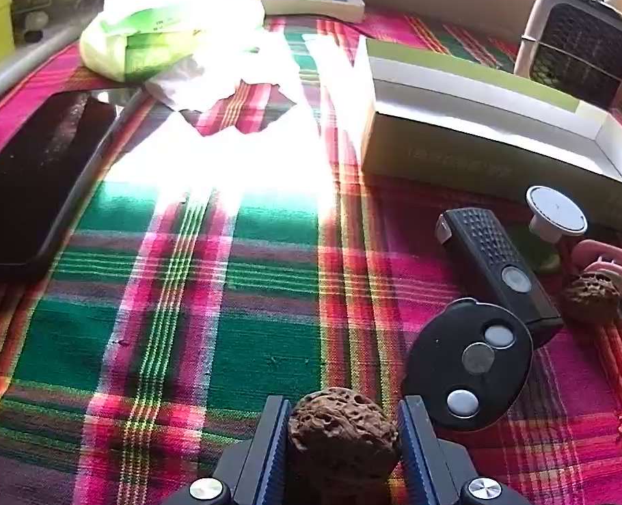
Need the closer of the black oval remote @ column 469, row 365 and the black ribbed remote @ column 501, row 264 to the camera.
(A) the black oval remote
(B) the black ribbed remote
(A) the black oval remote
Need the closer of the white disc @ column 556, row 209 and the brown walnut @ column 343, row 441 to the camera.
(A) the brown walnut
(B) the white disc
(A) the brown walnut
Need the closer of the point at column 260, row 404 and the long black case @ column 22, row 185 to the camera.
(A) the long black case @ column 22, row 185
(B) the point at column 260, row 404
(B) the point at column 260, row 404
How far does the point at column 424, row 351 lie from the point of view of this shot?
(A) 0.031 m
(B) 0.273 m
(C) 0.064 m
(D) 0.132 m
(D) 0.132 m
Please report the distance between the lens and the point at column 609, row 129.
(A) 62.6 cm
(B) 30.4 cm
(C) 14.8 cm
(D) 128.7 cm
(B) 30.4 cm
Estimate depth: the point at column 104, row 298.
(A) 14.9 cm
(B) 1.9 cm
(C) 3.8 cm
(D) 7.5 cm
(A) 14.9 cm
